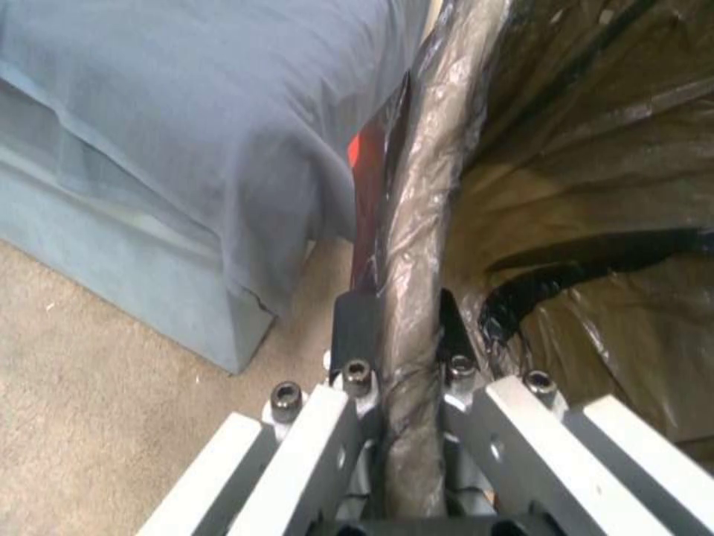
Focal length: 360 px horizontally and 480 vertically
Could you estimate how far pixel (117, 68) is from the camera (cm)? ~24.5 cm
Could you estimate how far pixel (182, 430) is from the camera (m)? ~0.408 m
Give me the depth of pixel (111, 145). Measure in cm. ~23.8 cm
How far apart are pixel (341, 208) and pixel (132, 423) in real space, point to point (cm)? ~30.3 cm
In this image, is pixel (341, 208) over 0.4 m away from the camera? no
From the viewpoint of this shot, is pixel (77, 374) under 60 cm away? yes
